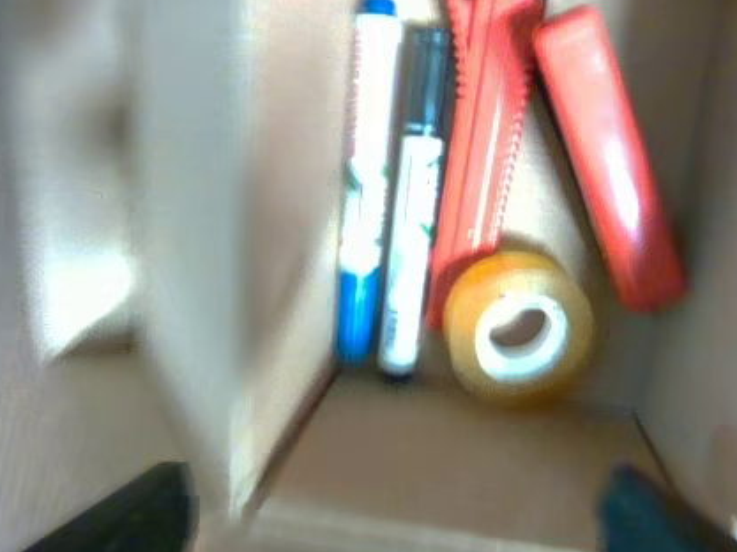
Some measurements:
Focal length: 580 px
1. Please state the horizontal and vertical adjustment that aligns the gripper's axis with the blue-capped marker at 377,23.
0.004 meters to the left / 0.068 meters up
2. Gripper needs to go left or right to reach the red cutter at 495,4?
right
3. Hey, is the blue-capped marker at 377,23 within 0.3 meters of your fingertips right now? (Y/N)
Y
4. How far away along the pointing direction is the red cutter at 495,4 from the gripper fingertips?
0.152 meters
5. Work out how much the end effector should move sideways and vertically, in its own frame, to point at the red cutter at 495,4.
0.037 meters to the right / 0.074 meters up
